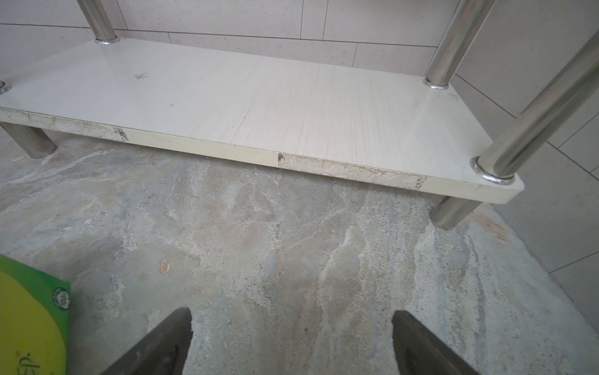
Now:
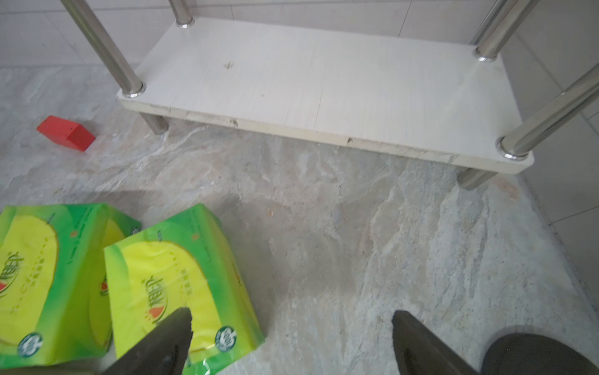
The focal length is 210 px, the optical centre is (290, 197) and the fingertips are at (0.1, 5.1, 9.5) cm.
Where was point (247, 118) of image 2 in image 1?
[138, 128]
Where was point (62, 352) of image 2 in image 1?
out of view
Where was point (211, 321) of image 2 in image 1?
out of view
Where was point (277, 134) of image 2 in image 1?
[184, 151]
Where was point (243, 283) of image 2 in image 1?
out of view
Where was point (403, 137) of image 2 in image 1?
[352, 155]
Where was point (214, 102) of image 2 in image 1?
[100, 109]
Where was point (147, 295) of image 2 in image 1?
out of view
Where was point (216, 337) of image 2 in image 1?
out of view
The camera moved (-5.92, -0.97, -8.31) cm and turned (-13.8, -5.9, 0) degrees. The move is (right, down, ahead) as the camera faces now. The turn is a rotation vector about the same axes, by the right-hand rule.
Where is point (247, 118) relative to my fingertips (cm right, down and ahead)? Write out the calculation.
Same point in image 1: (138, 128)
Lens distortion: small
Corrected for the turn = (138, 128) rotated by (13.8, 5.9, 0) degrees = (154, 73)
Disparity in x = 154 - 247 = -93 px
Pixels from centre = 154 - 290 = -136 px
Depth = (focal length × move right - pixels from centre × move ahead) / disparity = (210 × (-5.92) - (-136) × (-8.31)) / (-93) = (-1243.2 - 1130.16) / (-93) = -2373.36 / (-93) = 25.5 cm
Right of the camera ≈ -5.2 cm
Down from the camera ≈ -8.9 cm
From the fingertips = (right, down, depth) - fingertips = (-5.2, -8.9, 25.5) - (0.1, 5.1, 9.5) = (-5.3, -14.0, 16.0) cm
Between the fingers? no
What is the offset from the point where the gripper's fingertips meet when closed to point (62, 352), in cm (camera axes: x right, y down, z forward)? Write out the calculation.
Same point in image 1: out of view, so can't triangulate
Estimated depth ≈ 17.2 cm
Right of the camera ≈ -18.7 cm
Down from the camera ≈ 11.8 cm
From the fingertips = (right, down, depth) - fingertips = (-18.7, 11.8, 17.2) - (0.1, 5.1, 9.5) = (-18.8, 6.7, 7.7) cm
Between the fingers? no
